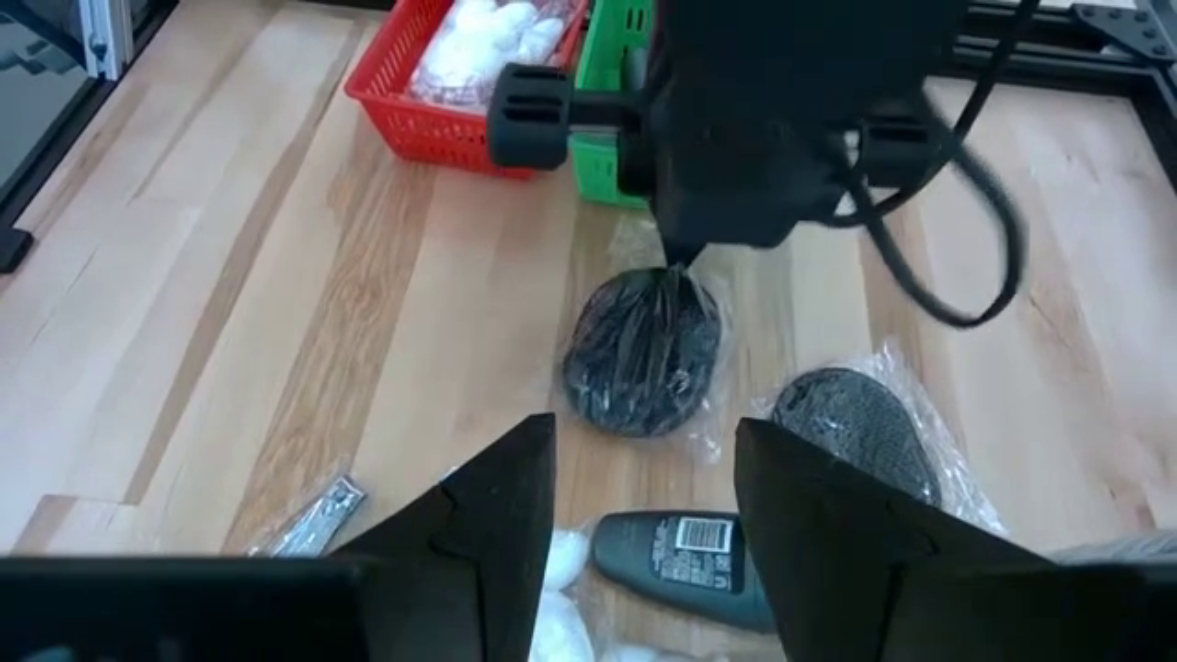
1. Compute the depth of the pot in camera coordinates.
289 mm
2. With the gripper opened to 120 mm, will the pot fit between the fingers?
Yep
